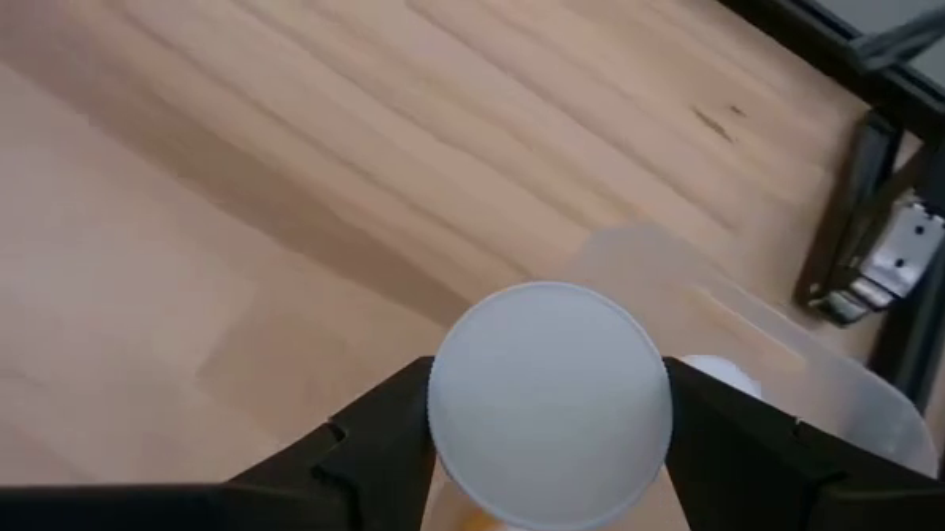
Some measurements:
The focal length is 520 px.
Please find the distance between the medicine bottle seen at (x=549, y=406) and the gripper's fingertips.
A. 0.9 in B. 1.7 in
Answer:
A
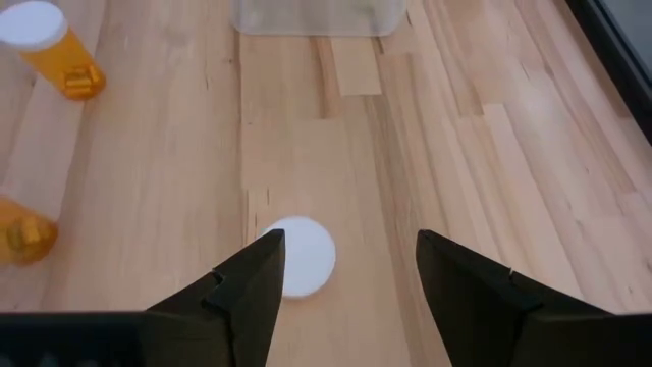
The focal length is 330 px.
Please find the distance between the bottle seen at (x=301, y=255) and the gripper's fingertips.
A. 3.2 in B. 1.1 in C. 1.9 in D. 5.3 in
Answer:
A
